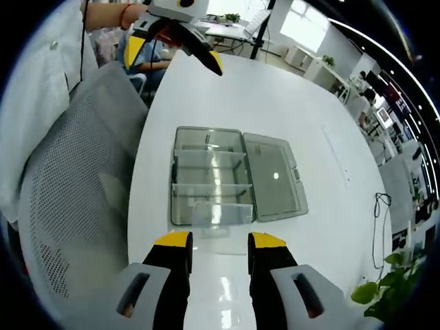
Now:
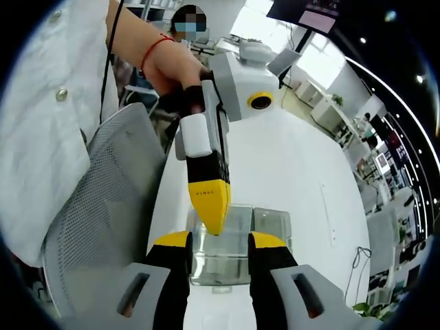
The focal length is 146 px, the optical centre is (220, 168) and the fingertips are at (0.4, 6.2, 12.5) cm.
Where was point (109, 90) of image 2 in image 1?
[87, 51]
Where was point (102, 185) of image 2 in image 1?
[82, 133]
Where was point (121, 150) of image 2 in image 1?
[101, 100]
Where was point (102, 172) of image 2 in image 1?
[83, 119]
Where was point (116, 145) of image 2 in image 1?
[96, 96]
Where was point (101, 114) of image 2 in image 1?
[81, 71]
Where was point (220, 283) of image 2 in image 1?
[213, 223]
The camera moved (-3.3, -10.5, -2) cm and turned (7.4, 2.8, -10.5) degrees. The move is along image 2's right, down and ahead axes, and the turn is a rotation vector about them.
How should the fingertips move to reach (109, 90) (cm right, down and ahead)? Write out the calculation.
Match in image 1: (87, 51)
Lens distortion: too large to triangulate
Depth by eye ~ 15.4 cm
Right of the camera ~ -17.4 cm
Down from the camera ~ -12.2 cm
Offset = (right, down, depth) - fingertips = (-17.4, -12.2, 15.4) - (0.4, 6.2, 12.5) = (-17.8, -18.4, 2.9) cm
Between the fingers? no
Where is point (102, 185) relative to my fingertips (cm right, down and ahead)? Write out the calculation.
Match in image 1: (82, 133)
Lens distortion: too large to triangulate
Depth by eye ~ 16.6 cm
Right of the camera ~ -18.0 cm
Down from the camera ~ 2.7 cm
Offset = (right, down, depth) - fingertips = (-18.0, 2.7, 16.6) - (0.4, 6.2, 12.5) = (-18.4, -3.5, 4.1) cm
Between the fingers? no
